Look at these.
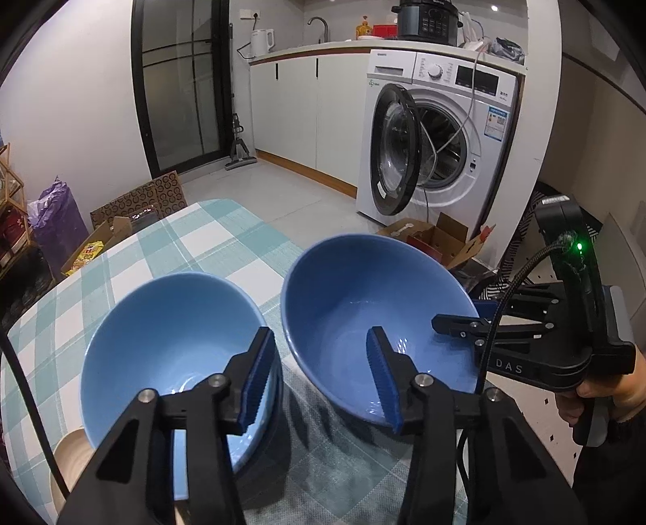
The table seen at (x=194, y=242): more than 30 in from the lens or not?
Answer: No
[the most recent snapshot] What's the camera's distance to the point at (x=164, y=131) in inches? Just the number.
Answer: 52.3
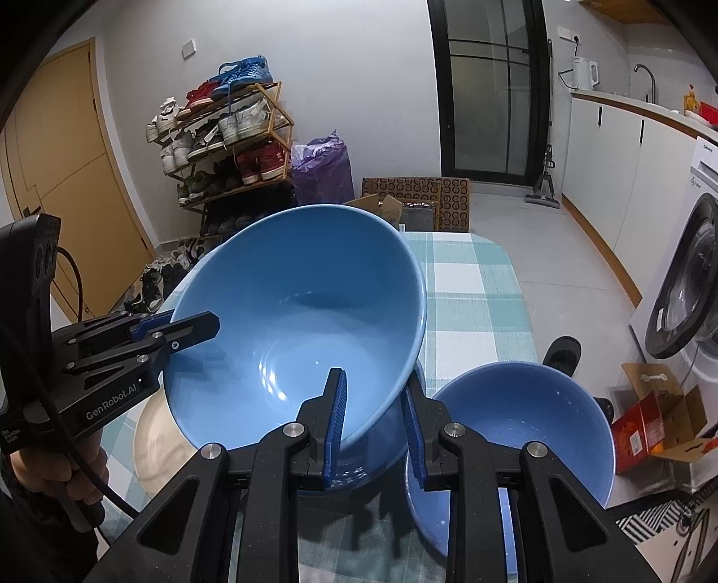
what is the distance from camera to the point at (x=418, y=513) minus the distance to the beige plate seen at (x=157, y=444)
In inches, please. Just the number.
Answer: -4.1
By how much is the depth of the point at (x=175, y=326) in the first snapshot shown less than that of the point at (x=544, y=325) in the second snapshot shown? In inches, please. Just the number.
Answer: 27.0
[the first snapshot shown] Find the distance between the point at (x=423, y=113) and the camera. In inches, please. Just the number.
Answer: 30.1
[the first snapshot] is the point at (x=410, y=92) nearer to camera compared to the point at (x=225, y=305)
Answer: No
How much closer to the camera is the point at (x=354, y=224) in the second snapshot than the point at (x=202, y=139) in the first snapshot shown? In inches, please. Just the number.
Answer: 55.7
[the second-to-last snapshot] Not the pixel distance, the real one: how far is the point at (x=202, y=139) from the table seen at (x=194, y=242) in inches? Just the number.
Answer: 67.0
